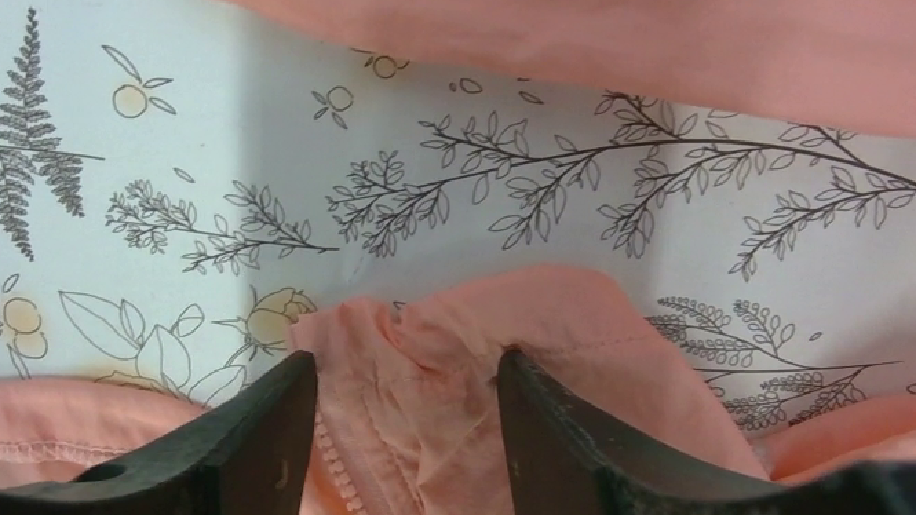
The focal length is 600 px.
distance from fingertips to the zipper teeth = 3 cm
